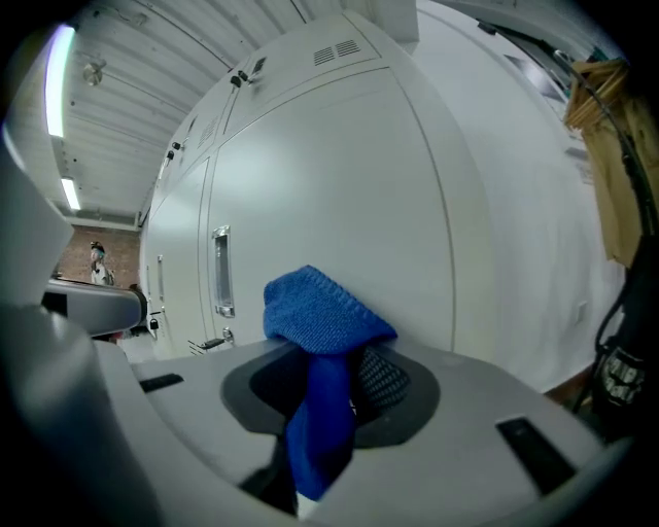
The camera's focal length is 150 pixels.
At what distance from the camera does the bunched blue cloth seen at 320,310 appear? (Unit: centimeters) 9 cm
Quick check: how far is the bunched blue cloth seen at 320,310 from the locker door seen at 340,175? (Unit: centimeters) 10 cm
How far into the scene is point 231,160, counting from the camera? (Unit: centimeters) 17 cm
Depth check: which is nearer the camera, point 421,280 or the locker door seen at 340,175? Point 421,280
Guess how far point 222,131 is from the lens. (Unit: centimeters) 19 cm
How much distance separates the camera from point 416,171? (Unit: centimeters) 9 cm
